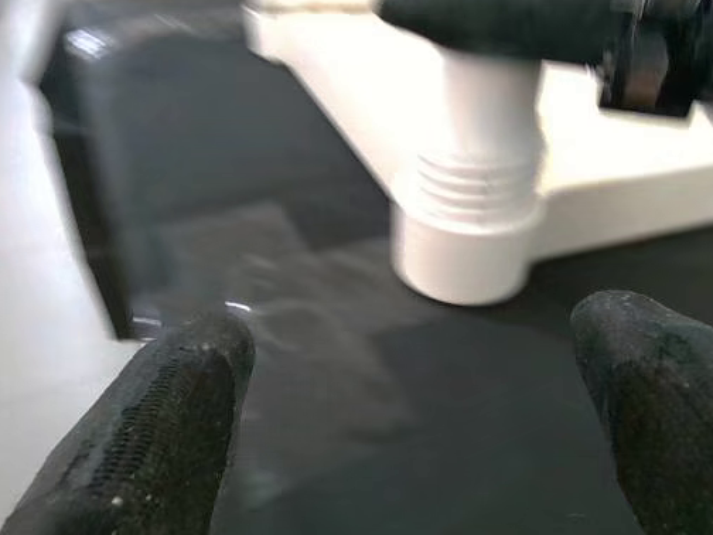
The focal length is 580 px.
Tell me the distance from the viewpoint to the socket at (473, 228). Use m. Leave out the unit.
=> 0.231
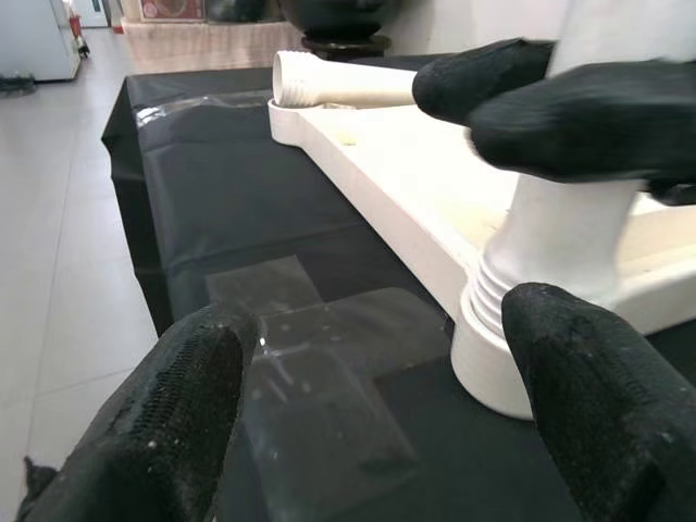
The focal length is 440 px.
Tell me the distance from the viewpoint to the point at (555, 317). Use m. Leave out the unit.
=> 0.081
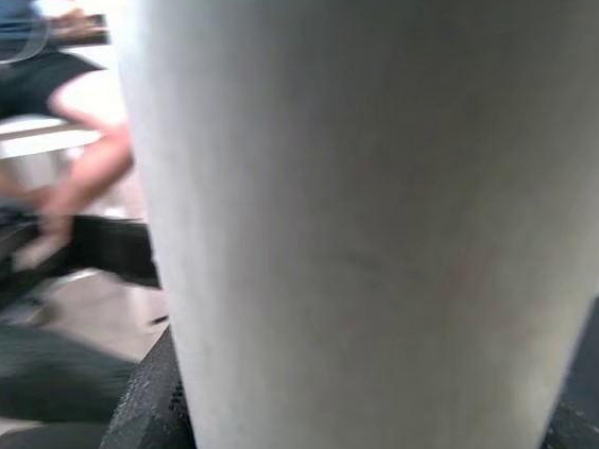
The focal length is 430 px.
Tell me the distance from the viewpoint to the point at (136, 414). Use m. Leave out the unit.
=> 0.061
